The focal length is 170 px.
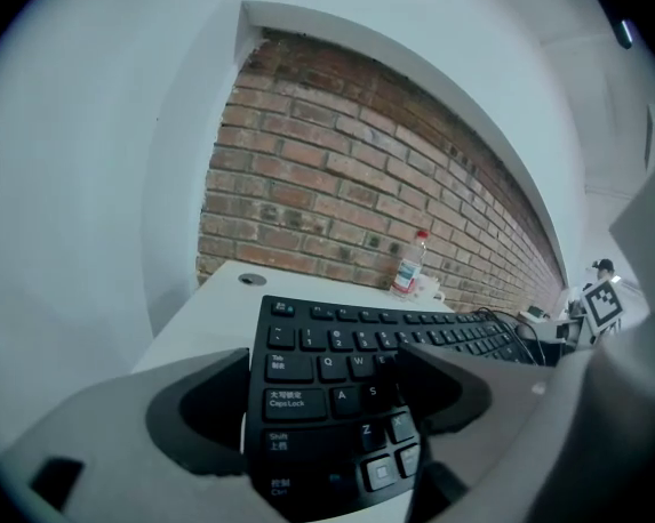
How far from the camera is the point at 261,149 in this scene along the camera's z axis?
380mm

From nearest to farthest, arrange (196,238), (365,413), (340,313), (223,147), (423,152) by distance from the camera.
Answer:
(365,413) < (340,313) < (223,147) < (196,238) < (423,152)

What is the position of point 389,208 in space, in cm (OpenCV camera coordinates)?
(18.9, -16.3, 50.3)

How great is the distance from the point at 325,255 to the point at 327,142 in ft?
1.030

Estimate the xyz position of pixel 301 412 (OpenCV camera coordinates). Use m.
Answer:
(-0.013, 0.078, 0.070)

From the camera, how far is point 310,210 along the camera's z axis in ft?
1.491

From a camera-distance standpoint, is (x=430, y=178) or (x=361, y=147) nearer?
(x=361, y=147)

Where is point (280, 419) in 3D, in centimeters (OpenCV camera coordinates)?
(-2.3, 7.9, 6.6)

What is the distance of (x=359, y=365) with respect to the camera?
0.324 ft

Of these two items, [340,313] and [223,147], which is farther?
[223,147]

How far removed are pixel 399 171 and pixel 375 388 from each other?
557mm

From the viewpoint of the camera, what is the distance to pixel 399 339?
0.118 metres

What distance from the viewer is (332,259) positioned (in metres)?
0.510

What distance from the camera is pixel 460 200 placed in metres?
0.556

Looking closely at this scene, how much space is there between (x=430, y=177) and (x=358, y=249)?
0.352m

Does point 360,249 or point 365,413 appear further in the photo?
point 360,249

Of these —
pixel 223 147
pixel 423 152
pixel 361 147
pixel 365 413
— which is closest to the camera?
pixel 365 413

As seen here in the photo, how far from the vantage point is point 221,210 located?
1.313 ft

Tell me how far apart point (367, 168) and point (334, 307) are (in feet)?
1.502

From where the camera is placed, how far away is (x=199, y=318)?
0.691 feet

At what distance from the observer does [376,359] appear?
10.4 cm

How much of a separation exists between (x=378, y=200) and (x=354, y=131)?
0.681 feet

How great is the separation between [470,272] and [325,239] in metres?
0.715
